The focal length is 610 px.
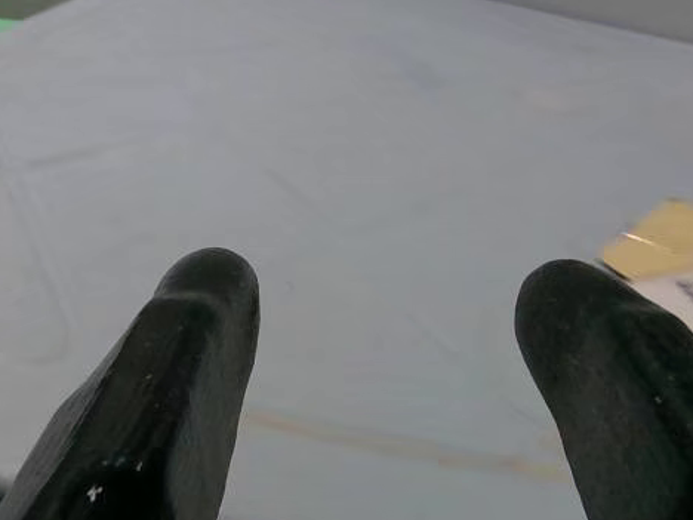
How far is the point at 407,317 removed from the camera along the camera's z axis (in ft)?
0.746

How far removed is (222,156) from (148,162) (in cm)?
3.7

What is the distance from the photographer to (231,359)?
8.4 centimetres

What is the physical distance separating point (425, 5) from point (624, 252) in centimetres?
57.6

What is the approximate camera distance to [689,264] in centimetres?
27.2

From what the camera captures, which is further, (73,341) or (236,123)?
(236,123)

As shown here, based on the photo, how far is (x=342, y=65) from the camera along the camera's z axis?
45.1 centimetres

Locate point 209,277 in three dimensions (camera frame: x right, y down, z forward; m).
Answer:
(-0.021, 0.003, 0.091)

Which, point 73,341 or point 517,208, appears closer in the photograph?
point 73,341

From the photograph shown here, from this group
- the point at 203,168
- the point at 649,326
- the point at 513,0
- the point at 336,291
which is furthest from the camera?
the point at 513,0

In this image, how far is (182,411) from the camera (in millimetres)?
63

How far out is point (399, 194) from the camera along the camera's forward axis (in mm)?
303

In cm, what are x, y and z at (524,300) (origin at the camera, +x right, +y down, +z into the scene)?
(3.1, 0.7, 10.5)

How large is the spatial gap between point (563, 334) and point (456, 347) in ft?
0.435

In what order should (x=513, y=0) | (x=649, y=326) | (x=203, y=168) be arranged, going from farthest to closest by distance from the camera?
(x=513, y=0) > (x=203, y=168) > (x=649, y=326)

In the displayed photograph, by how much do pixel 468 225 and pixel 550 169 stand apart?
0.106m

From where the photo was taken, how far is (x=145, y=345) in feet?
0.227

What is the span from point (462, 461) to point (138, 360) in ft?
0.449

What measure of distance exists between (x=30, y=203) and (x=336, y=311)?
0.131 metres

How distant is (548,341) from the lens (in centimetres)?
9.4

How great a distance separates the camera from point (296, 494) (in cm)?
16.3

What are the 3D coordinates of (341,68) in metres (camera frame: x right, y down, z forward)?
(-0.003, -0.144, 0.444)
